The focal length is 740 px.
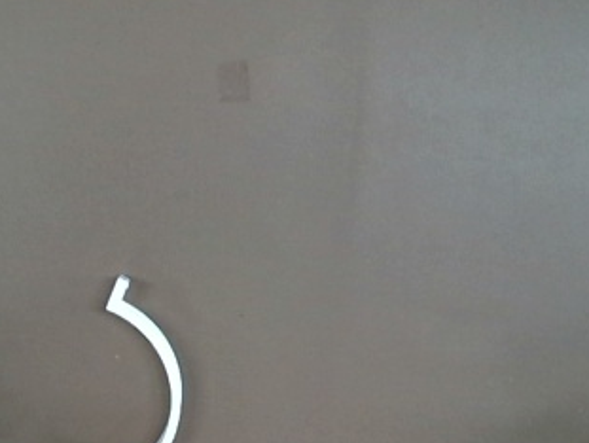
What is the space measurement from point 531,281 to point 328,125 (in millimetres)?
198

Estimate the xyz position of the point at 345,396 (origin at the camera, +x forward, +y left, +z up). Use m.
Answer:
(0.570, -0.039, -0.137)

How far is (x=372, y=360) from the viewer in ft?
1.875

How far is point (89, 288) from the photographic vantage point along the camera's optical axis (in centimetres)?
53.9

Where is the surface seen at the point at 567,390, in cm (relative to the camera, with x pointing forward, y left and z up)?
(59.4, -21.4, -13.5)

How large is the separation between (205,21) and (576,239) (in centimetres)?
32.6

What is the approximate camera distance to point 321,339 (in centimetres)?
56.5

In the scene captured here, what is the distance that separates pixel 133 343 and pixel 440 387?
0.791ft

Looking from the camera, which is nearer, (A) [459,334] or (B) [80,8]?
(B) [80,8]

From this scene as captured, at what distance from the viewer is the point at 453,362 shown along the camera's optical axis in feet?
1.905

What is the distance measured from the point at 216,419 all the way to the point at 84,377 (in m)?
0.107

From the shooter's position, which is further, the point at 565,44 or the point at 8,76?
the point at 565,44

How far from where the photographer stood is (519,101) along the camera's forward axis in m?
0.580

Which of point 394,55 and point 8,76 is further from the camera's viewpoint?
point 394,55

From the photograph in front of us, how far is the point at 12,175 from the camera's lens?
529 mm

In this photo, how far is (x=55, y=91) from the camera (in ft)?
1.744

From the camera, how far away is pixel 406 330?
575mm

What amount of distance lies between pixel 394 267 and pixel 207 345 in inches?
6.10

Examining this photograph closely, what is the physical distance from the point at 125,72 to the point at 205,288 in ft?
0.556

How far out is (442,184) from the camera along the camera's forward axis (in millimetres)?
574

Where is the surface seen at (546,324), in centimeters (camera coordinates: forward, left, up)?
(59.0, -19.4, -8.2)
